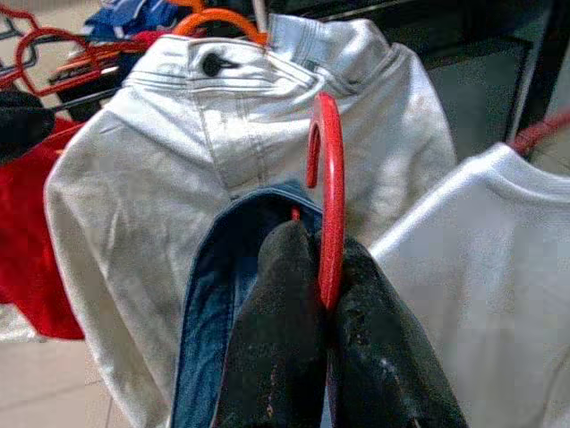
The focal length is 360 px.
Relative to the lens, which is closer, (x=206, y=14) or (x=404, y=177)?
(x=206, y=14)

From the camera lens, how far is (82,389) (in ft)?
2.950

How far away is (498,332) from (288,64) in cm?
27.8

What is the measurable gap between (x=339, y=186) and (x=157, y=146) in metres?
0.268

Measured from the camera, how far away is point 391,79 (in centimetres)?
34.3

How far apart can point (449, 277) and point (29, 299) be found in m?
0.463

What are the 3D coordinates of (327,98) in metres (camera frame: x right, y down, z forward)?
(0.010, -0.027, 0.083)

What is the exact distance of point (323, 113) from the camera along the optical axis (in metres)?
0.080

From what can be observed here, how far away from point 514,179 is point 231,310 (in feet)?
0.601

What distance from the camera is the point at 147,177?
316mm

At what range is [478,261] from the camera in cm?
24.9

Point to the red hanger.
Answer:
(327, 192)

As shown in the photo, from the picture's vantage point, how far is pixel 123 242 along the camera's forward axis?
1.092 feet

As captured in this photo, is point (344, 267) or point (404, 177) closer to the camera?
point (344, 267)

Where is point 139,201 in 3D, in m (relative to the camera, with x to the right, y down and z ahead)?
(-0.130, -0.012, 0.324)

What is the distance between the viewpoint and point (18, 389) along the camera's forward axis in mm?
927

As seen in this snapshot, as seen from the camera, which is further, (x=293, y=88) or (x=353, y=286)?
(x=293, y=88)

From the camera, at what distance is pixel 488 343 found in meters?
0.302
